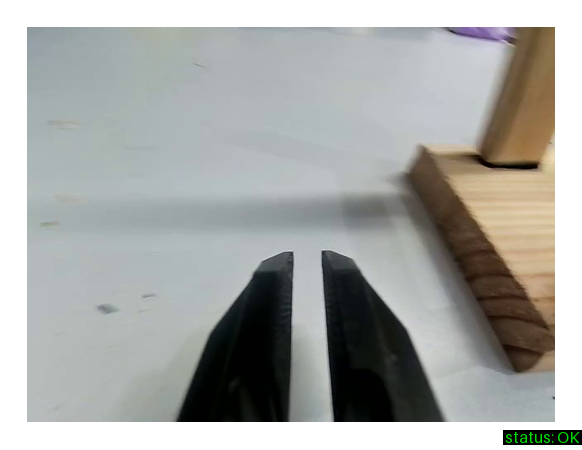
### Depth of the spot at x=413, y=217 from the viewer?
Approximately 6.1 in.

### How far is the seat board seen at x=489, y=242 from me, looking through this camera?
Approximately 5.0 in.

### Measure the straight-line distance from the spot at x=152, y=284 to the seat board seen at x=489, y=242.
Approximately 6.5 in.

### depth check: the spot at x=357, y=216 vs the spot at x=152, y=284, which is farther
The spot at x=357, y=216.

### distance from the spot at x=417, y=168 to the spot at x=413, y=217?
Approximately 1.9 in.

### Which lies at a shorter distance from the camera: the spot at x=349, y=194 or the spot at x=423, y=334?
The spot at x=423, y=334.

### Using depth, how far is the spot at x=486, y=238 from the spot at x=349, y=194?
Approximately 3.1 in.

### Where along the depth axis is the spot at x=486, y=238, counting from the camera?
Approximately 5.1 in.

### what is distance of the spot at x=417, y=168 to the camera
Approximately 7.2 in.

